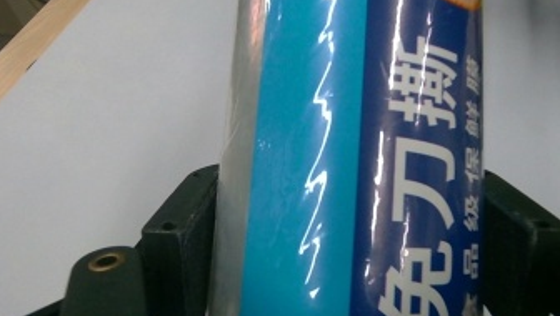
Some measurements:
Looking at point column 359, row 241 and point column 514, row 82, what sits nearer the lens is point column 359, row 241.
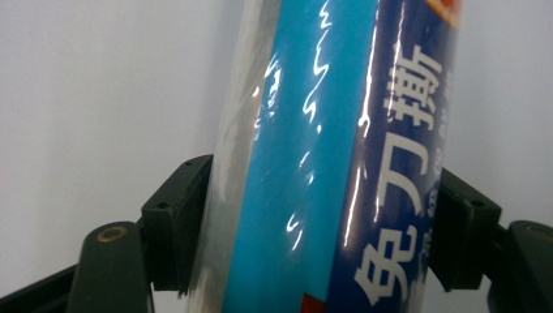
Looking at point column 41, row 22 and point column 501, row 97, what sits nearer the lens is point column 501, row 97.
